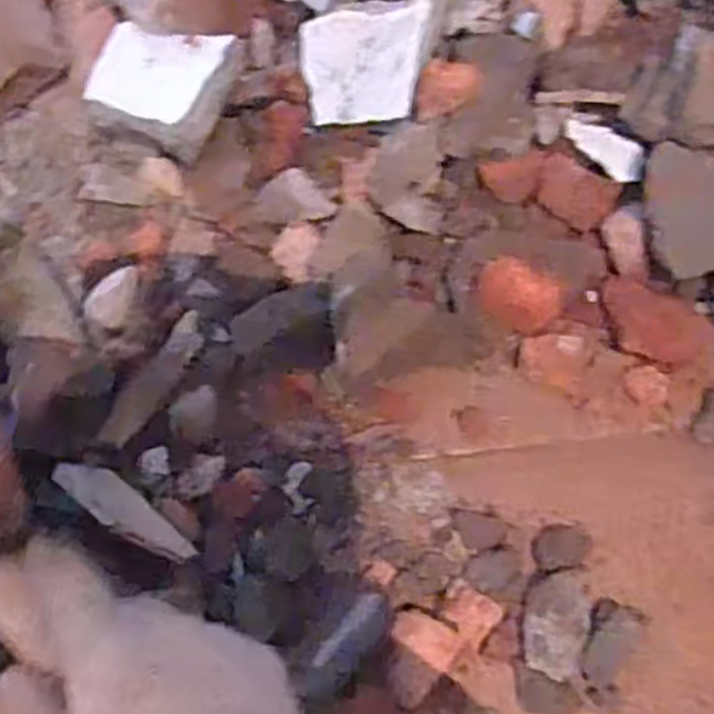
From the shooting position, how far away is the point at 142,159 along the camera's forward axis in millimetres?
697

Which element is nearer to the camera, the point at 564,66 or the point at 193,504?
the point at 193,504

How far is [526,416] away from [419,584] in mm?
142

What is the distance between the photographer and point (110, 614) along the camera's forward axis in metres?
0.370

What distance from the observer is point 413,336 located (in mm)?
602

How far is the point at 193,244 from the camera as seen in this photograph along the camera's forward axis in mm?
661

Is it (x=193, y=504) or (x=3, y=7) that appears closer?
(x=193, y=504)

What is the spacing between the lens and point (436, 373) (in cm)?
65.2

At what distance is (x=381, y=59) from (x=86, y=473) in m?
0.338

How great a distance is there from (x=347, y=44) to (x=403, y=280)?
0.563ft

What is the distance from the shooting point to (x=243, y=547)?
1.918 ft

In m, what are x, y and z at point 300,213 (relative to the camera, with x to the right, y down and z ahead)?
(-0.042, -0.106, 0.656)

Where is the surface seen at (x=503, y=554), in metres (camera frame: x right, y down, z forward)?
(0.094, 0.128, 0.594)

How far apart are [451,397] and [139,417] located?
0.222 meters

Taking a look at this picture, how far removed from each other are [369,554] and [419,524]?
0.039 m

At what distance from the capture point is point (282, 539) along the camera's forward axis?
59.4 centimetres

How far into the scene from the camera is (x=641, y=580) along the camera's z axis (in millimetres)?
591

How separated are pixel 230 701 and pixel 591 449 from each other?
1.166ft

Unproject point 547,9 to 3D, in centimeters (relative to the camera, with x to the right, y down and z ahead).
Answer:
(13.0, -23.8, 61.1)

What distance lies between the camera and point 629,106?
632 mm
